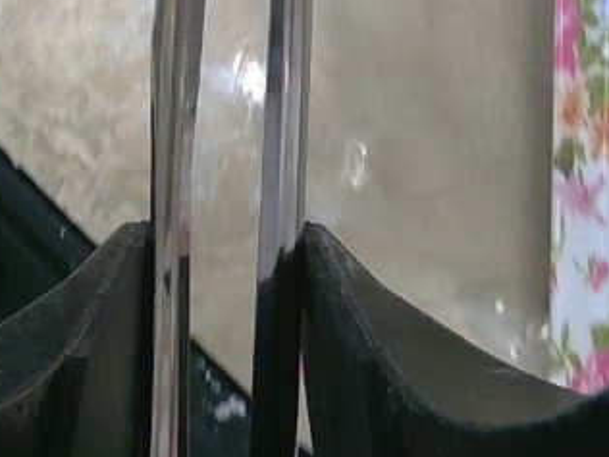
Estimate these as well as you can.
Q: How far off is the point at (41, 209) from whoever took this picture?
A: 0.255 m or so.
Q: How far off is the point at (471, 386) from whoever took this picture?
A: 0.075 m or so.
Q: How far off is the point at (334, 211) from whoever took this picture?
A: 0.220 m or so.
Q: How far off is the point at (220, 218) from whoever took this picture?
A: 0.233 m or so.
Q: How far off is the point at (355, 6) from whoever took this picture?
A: 0.206 m or so.
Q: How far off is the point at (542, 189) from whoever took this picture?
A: 0.199 m or so.
